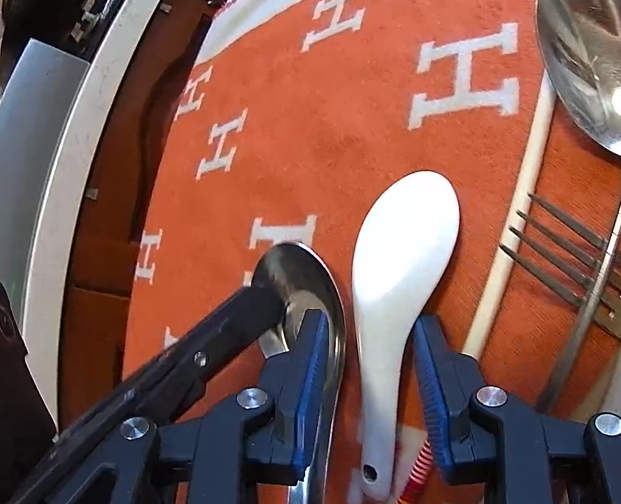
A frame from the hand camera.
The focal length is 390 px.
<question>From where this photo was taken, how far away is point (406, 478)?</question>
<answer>Measured from the camera, point (406, 478) is 11.8 cm away.</answer>
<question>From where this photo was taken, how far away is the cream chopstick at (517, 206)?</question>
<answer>Measured from the camera, the cream chopstick at (517, 206) is 10.9 cm away.</answer>
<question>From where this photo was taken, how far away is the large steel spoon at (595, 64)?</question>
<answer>Measured from the camera, the large steel spoon at (595, 64) is 8.0 cm away.</answer>
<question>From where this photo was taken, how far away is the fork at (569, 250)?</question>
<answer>Measured from the camera, the fork at (569, 250) is 9.4 cm away.</answer>
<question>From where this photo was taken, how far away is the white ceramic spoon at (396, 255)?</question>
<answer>Measured from the camera, the white ceramic spoon at (396, 255) is 13.0 cm away.</answer>
